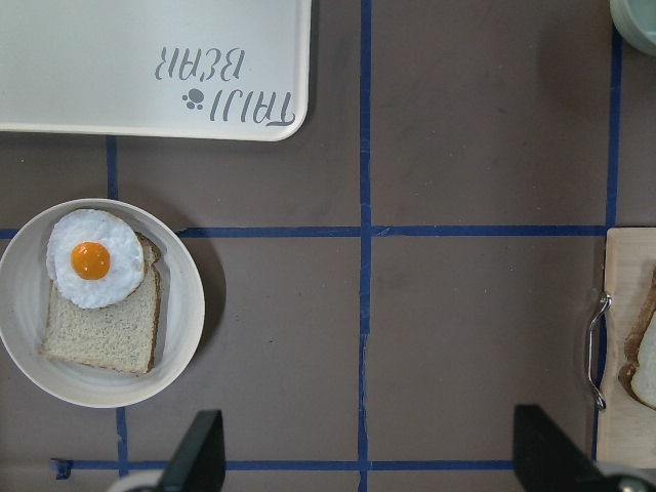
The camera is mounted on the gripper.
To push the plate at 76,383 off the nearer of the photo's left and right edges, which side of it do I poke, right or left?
Right
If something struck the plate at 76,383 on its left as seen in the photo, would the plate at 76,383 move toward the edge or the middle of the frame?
The middle
